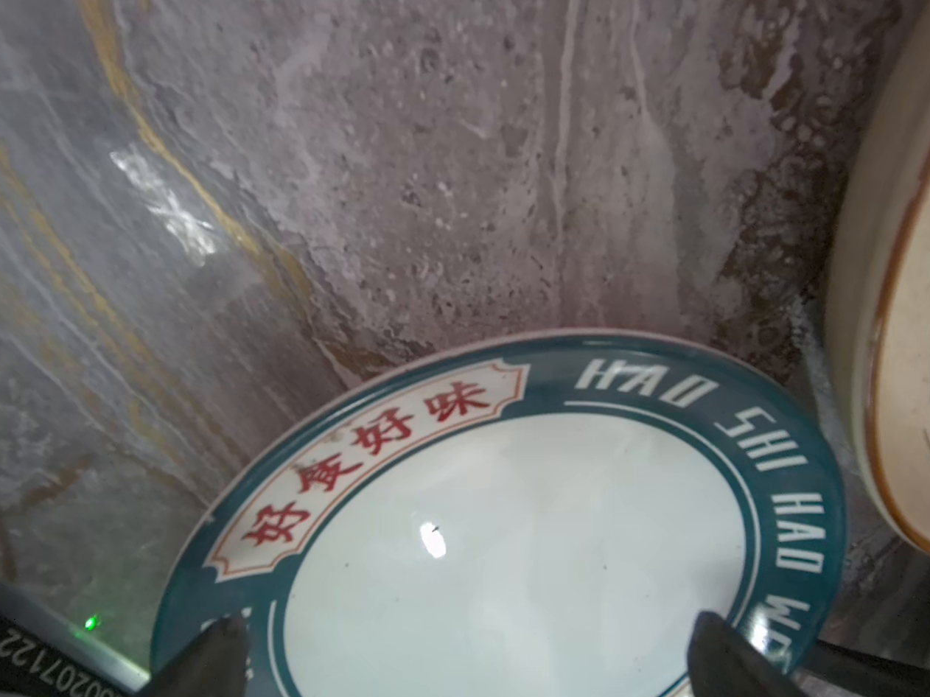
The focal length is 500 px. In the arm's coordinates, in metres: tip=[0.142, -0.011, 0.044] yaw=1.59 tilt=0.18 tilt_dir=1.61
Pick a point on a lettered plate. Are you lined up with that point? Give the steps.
Lettered plate: pixel (470, 554)
Where the gripper would land: (439, 515)
Gap right in the image ~ 0.008 m
Gap up in the image ~ -0.015 m
Image right, in the arm's axes = (cos(yaw), sin(yaw)) = (cos(1.59), sin(1.59)) = (-0.019, 1.000)
Image up, in the arm's axes = (-sin(yaw), cos(yaw)) = (-1.000, -0.019)
Move = gap right * image right + gap up * image up = 0.008 * (-0.019, 1.000) + (-0.015) * (-1.000, -0.019) = (0.015, 0.008) m
Goal = tip + move = (0.142, -0.011) + (0.015, 0.008) = (0.157, -0.003) m
Distance to move = sqrt(0.015**2 + 0.008**2) = 0.017 m
Lined up (within 0.02 m)? 0.017 < 0.02, so yes
